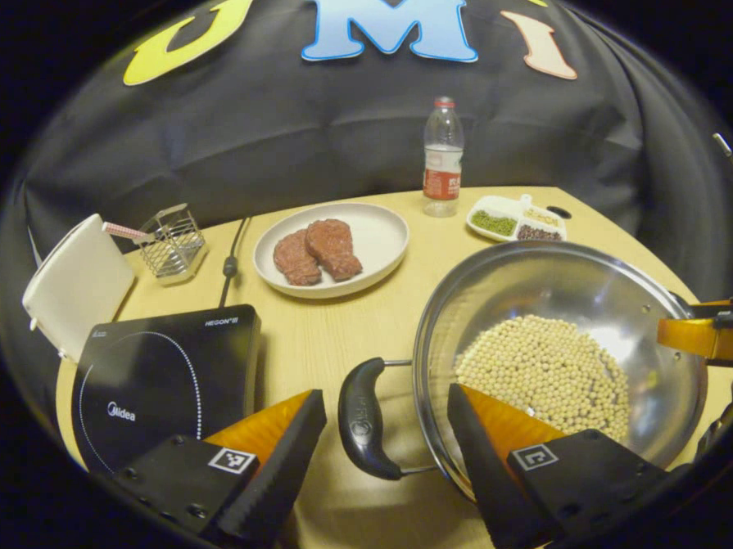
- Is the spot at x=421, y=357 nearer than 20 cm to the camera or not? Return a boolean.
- true
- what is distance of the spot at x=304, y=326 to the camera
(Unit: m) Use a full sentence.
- The distance from the camera to the spot at x=304, y=326 is 0.272 m.
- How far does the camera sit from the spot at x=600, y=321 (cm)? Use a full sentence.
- From the viewpoint of this photo, the spot at x=600, y=321 is 19.0 cm away.
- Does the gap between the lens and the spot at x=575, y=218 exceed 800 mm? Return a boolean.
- false
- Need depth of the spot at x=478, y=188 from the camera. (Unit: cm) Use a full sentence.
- Along the camera's viewing axis, the spot at x=478, y=188 is 50.5 cm out.
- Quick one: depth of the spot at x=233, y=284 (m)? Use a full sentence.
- The camera is separated from the spot at x=233, y=284 by 0.342 m.
